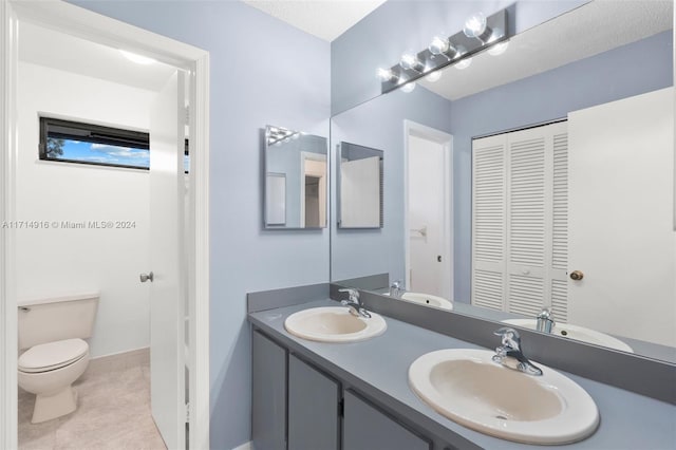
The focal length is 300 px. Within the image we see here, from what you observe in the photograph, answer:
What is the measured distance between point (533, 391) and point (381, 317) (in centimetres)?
72

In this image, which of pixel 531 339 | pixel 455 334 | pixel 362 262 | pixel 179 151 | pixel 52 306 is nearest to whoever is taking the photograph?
pixel 531 339

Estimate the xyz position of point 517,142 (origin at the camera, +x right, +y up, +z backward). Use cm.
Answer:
(67, 31, -114)

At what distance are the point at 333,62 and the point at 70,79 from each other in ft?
6.92

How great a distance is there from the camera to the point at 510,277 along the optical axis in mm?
1168

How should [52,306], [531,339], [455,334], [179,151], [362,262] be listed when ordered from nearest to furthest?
1. [531,339]
2. [455,334]
3. [179,151]
4. [362,262]
5. [52,306]

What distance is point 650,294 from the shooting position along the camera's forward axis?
2.83ft

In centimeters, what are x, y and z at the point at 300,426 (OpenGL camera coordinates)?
(-15, -80, -121)

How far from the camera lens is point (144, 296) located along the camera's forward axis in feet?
9.08

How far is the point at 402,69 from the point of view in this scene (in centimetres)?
152

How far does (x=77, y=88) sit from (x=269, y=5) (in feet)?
6.17

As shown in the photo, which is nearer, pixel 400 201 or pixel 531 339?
pixel 531 339

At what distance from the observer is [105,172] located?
2.55 m

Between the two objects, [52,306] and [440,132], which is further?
[52,306]

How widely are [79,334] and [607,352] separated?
3179mm

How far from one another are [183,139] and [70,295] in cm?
183

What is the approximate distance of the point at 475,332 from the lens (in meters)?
1.18

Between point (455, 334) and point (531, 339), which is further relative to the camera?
point (455, 334)

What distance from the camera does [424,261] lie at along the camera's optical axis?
1490 millimetres

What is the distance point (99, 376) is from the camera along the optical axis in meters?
2.45

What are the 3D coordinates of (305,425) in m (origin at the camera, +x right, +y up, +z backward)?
(-0.13, -0.78, -1.18)

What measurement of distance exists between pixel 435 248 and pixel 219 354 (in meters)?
1.18

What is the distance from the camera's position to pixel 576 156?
990 millimetres
